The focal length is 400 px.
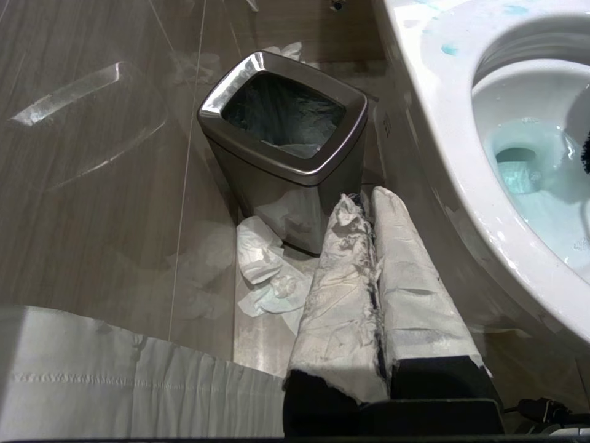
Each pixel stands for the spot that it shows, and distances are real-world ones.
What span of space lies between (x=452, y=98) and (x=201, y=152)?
15.49 inches

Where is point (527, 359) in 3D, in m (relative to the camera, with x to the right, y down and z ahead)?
(0.403, 0.239, 0.653)

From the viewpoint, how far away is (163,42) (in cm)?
53.0

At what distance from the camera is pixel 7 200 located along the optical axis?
248 mm

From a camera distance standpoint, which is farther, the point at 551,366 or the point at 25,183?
the point at 551,366

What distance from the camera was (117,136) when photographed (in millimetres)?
384

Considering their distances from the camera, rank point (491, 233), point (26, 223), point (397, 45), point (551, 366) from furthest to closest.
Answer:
point (551, 366)
point (397, 45)
point (491, 233)
point (26, 223)

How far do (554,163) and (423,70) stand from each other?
0.274 m

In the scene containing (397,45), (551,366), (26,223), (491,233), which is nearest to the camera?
(26,223)

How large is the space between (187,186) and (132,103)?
161mm

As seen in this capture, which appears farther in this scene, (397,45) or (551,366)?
(551,366)

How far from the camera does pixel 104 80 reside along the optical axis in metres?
0.369

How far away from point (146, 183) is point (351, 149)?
0.286 metres

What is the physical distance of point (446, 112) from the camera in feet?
1.355

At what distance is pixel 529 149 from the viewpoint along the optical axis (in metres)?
0.566

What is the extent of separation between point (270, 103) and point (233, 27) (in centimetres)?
40.1

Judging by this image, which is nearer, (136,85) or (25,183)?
(25,183)

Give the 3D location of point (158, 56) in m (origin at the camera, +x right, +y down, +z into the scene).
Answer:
(-0.166, -0.204, 0.511)

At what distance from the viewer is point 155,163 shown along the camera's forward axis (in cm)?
46.8

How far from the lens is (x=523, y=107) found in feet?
1.728

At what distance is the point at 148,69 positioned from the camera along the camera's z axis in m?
0.471

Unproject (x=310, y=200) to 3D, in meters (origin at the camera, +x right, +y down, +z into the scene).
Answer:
(0.025, -0.032, 0.589)

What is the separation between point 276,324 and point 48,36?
0.551 m
